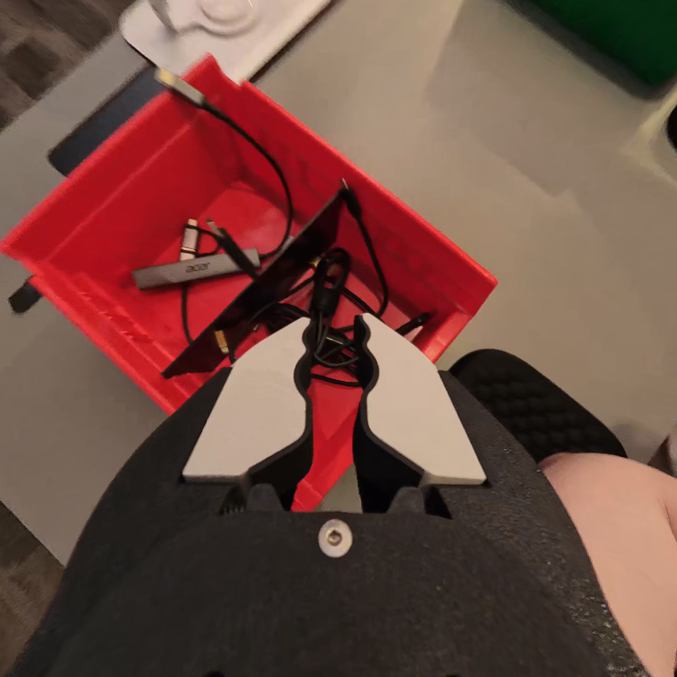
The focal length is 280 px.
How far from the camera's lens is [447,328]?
0.242 meters

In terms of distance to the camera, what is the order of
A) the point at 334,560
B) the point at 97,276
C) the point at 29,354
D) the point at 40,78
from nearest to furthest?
1. the point at 334,560
2. the point at 97,276
3. the point at 29,354
4. the point at 40,78

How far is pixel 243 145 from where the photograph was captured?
28.1cm

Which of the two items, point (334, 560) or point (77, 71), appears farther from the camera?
point (77, 71)

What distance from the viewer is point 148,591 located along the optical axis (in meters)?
0.043

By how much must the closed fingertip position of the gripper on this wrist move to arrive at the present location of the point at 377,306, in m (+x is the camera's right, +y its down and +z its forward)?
(0.041, -0.024, 0.151)

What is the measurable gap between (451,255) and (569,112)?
0.299m

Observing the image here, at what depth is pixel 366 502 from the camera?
270mm

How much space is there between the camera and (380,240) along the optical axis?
0.247 meters

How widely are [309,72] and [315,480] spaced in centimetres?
44.1

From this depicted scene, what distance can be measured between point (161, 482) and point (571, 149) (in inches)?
18.32

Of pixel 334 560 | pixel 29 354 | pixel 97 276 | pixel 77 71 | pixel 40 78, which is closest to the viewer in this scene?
pixel 334 560

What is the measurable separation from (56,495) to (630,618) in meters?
0.475

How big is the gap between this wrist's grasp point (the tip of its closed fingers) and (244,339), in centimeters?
17.0

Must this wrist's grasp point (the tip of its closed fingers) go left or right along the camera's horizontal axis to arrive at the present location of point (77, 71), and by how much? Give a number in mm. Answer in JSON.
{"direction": "left", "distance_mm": 308}

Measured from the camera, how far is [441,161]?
1.048 ft

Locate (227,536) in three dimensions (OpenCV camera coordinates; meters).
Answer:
(-0.019, 0.034, 0.049)

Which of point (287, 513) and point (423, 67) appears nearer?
point (287, 513)

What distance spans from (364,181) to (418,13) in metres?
0.323

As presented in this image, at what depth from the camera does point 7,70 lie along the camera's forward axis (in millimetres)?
1171

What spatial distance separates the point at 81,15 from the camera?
1.202 m

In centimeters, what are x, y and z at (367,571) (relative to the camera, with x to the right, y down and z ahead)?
(0.5, 3.7, 4.5)

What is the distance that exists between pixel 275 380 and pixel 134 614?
0.056 m

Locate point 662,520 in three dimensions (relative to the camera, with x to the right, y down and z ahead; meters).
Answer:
(0.236, 0.133, 0.207)

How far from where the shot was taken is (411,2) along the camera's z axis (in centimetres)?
34.8

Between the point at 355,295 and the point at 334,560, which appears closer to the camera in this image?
the point at 334,560

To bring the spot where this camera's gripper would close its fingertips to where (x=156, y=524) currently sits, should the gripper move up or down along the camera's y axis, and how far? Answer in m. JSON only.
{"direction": "down", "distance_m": 0.044}
